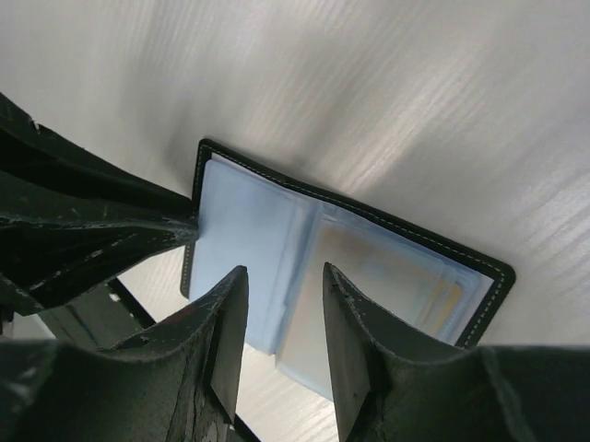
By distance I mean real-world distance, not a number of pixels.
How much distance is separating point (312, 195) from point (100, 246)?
101mm

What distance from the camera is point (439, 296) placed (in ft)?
0.492

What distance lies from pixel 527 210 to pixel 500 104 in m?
0.039

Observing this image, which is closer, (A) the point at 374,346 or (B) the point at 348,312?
(A) the point at 374,346

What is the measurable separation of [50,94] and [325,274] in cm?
23.5

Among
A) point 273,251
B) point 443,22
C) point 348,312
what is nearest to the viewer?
point 348,312

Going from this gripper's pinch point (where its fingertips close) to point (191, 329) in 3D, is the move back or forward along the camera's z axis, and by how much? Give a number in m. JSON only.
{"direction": "back", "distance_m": 0.066}

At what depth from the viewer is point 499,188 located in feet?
0.429

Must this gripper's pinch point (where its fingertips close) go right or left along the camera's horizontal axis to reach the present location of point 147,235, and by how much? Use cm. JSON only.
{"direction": "left", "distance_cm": 6.9}

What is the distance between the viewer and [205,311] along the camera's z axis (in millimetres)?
94

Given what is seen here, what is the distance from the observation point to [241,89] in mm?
171

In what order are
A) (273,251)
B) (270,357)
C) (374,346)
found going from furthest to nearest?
(270,357)
(273,251)
(374,346)

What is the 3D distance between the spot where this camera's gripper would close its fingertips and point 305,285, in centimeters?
3.2

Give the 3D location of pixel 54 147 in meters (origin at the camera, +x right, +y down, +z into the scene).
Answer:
(-0.100, -0.032, 0.149)

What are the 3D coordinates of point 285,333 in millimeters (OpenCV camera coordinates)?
(-5, 59, 193)

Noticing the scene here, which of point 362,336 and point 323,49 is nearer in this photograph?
point 362,336

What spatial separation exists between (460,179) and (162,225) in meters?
0.134

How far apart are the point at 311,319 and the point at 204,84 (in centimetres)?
12.9

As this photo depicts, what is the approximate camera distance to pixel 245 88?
0.558ft

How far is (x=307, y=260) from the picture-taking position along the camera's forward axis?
17.5cm

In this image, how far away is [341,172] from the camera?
15.9cm

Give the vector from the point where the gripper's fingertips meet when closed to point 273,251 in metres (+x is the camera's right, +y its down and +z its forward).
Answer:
(-0.007, -0.006, 0.034)

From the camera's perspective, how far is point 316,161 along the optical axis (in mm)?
163

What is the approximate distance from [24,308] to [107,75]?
0.137m

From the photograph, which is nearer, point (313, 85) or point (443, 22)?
point (443, 22)

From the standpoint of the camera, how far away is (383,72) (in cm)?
13.8

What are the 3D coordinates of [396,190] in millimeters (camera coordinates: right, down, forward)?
(42, -14, 149)
